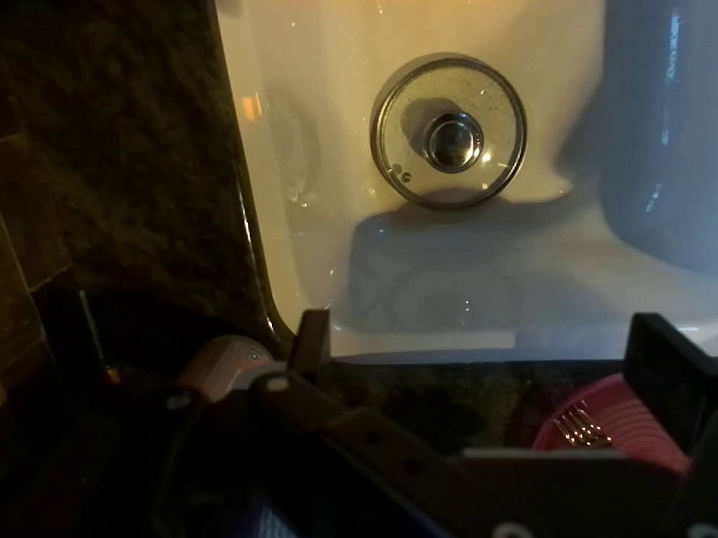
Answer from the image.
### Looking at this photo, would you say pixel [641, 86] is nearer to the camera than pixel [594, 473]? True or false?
False.

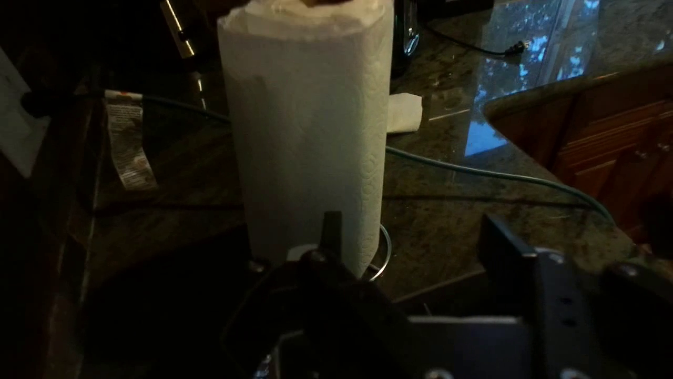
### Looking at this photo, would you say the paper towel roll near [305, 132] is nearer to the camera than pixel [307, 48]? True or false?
False.

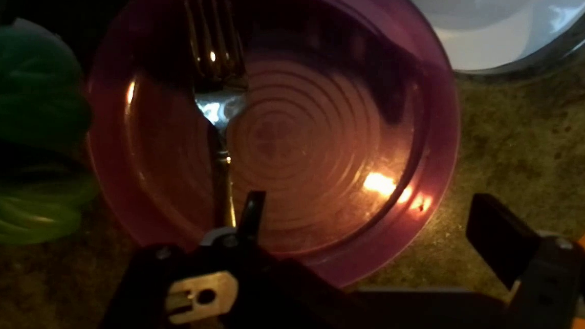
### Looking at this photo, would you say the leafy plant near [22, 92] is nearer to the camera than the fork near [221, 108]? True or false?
True.

